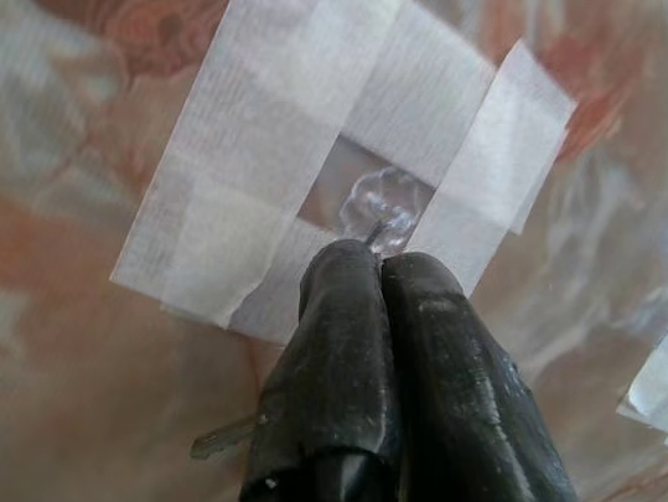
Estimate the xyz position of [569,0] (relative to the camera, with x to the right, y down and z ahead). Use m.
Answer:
(0.061, -0.064, 0.128)

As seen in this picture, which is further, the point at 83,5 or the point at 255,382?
the point at 255,382

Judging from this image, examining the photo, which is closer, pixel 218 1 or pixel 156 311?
pixel 218 1

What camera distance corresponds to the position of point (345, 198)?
12.5 centimetres

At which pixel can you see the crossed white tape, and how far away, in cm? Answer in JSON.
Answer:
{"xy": [237, 161], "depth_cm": 11.0}

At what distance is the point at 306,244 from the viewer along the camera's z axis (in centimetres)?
12.6

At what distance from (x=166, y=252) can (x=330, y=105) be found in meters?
0.049

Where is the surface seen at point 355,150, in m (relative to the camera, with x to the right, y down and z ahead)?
(0.005, -0.024, 0.121)

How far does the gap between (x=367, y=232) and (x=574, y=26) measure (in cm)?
7.7

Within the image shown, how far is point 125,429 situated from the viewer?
126mm

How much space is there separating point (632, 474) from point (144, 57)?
0.982 ft

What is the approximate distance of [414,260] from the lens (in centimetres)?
9.4

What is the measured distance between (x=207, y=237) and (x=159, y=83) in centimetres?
3.4

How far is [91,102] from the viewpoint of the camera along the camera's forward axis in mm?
94

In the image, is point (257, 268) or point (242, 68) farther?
point (257, 268)

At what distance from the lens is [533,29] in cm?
12.7

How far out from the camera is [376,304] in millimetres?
71

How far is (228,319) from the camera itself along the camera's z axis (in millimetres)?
126

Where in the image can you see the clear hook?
(379,198)
